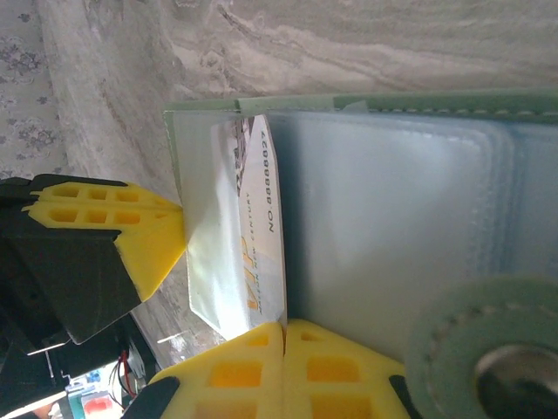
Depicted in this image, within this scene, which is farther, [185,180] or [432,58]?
[185,180]

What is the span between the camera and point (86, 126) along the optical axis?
0.349 metres

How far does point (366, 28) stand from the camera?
70mm

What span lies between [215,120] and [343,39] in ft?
0.179

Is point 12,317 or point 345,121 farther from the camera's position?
point 12,317

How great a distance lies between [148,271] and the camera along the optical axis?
14.4cm

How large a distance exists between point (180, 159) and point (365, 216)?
0.332ft

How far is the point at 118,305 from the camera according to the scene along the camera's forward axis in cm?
14.3

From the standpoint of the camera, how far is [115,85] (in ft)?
0.755

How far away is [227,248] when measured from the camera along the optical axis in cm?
12.3

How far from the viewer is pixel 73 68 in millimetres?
338

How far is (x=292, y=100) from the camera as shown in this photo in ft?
0.305

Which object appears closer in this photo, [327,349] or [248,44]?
[327,349]

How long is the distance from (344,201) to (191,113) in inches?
3.32

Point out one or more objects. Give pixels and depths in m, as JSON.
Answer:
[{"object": "metal snap", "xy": [501, 362], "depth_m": 0.052}]

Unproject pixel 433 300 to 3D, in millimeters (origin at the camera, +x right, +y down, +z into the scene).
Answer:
(28, 17, 63)

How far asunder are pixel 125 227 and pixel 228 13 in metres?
0.089

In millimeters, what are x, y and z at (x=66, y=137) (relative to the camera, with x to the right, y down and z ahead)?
(-312, -106, 493)
